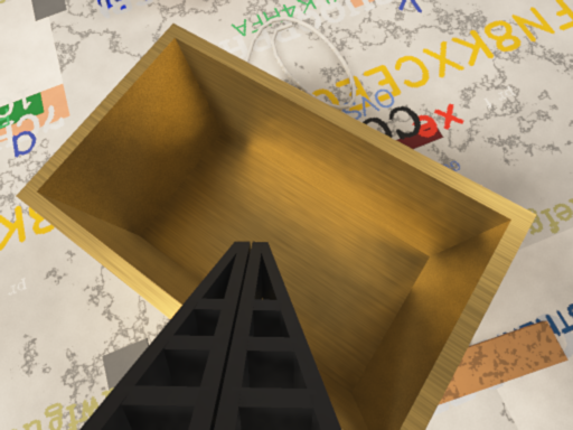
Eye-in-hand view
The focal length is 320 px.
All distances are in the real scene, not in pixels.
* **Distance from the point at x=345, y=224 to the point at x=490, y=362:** 12 centimetres
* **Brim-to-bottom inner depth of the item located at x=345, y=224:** 9 centimetres
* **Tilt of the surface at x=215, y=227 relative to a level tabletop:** 0°
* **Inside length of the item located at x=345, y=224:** 17 centimetres
